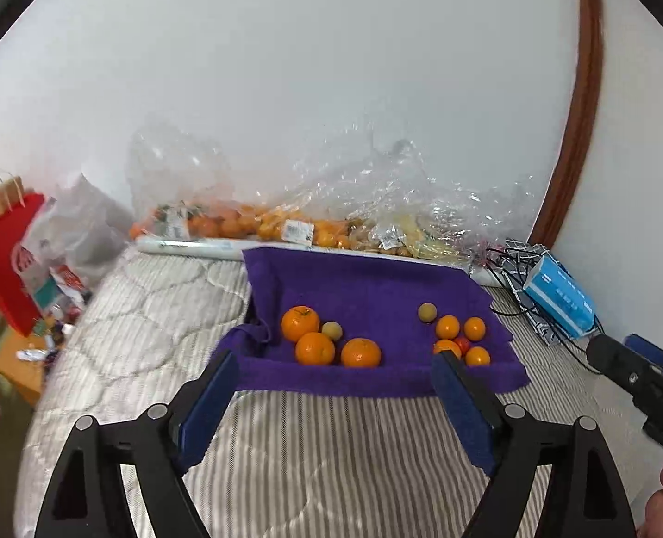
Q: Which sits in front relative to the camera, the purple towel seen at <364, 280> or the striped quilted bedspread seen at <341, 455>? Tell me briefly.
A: The striped quilted bedspread is closest.
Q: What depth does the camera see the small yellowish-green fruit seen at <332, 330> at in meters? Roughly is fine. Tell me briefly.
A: Depth: 0.32m.
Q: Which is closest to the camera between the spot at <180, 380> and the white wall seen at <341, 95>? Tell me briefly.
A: The spot at <180, 380> is nearer the lens.
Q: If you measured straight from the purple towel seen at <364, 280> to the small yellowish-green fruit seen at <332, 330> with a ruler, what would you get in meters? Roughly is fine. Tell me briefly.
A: Somewhere around 0.13m.
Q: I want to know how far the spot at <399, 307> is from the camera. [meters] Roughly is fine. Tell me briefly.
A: 0.40m, roughly.
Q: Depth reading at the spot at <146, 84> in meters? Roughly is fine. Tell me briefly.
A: Around 0.37m.
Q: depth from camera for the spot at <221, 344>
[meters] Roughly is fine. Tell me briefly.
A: About 0.27m.
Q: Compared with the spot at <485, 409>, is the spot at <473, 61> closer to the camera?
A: no
